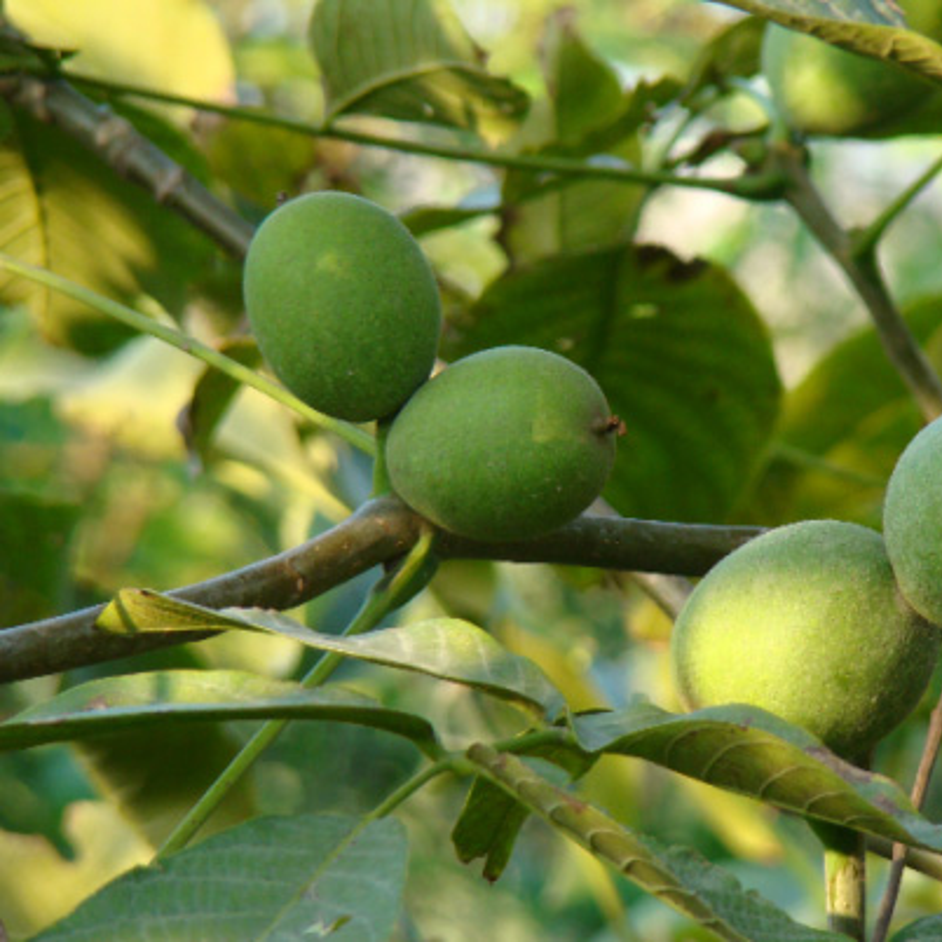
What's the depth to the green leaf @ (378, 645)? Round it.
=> Looks like 35 centimeters.
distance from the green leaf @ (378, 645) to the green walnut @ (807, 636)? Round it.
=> About 7 centimeters apart.
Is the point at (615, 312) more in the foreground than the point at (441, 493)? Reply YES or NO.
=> NO
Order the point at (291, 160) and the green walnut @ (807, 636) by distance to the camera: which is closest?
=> The green walnut @ (807, 636), by the look of it.
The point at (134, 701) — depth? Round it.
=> 35 centimeters, roughly.
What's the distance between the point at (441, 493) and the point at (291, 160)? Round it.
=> That's roughly 25 centimeters.
